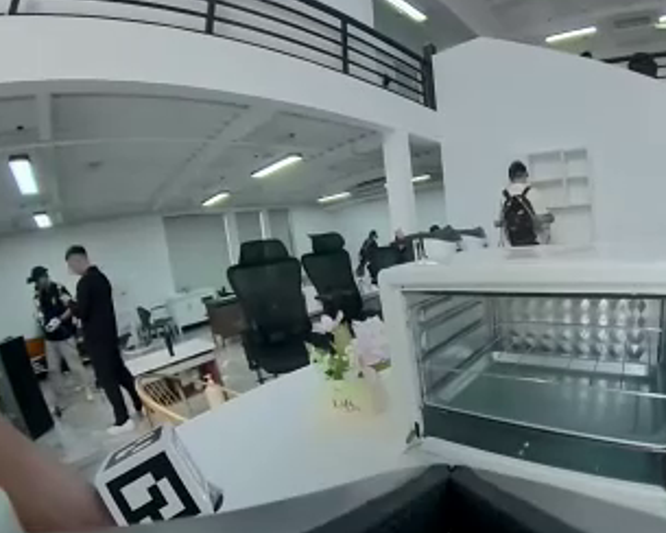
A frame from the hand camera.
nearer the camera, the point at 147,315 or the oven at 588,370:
the oven at 588,370
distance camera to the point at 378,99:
3.48 m
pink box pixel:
no pink box visible
